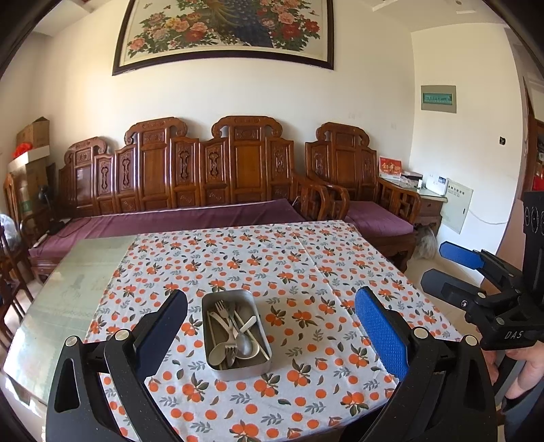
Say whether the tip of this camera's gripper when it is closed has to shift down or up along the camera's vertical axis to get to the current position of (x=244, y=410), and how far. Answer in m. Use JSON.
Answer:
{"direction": "down", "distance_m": 0.287}

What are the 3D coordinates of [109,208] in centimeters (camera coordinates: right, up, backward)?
(-128.8, 17.9, -129.5)

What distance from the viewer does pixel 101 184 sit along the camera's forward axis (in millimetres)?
1238

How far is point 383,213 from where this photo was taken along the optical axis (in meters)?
1.429

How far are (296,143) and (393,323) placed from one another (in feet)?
5.499

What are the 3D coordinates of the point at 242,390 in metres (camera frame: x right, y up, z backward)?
(-0.055, -0.300, -0.310)

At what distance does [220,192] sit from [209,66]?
1013 mm

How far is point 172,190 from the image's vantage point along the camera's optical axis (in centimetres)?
139.0

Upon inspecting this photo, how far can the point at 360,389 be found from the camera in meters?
0.301

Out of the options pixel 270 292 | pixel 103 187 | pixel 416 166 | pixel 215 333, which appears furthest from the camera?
pixel 416 166

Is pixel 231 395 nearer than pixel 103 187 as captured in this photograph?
Yes

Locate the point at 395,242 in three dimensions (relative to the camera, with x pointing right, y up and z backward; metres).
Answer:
(0.837, -0.076, -1.239)

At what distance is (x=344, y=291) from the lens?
574mm

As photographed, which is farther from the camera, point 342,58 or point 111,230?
point 342,58

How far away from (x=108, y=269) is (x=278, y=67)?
1.694m

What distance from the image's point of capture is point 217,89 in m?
1.262

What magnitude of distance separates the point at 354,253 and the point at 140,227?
3.897 feet

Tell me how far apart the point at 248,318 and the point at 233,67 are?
1633 mm

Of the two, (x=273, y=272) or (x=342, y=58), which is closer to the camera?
(x=273, y=272)

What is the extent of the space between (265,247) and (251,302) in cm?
31.3

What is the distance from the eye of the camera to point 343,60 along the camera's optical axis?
1.288m

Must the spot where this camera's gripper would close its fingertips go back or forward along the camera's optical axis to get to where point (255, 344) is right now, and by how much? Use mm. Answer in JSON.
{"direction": "forward", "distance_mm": 261}

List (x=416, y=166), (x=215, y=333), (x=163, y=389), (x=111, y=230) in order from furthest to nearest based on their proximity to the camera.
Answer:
(x=416, y=166) → (x=111, y=230) → (x=215, y=333) → (x=163, y=389)

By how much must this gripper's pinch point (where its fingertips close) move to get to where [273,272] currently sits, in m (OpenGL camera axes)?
(0.006, -0.093, -0.518)

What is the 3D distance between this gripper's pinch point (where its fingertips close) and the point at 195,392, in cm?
34.7

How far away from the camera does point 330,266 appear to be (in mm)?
686

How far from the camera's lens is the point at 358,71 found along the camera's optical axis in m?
1.349
